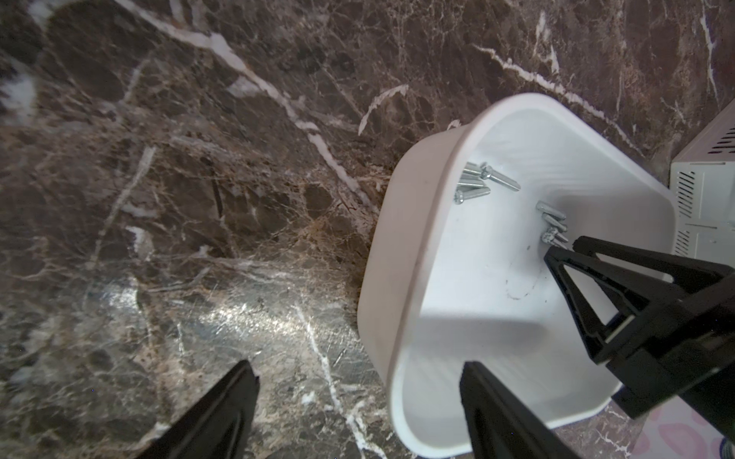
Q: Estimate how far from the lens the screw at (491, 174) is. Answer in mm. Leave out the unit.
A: 186
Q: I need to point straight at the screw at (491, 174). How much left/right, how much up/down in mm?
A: 95 right; 37 up
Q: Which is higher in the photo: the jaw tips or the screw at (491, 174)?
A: the screw at (491, 174)
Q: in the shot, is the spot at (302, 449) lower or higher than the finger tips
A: lower
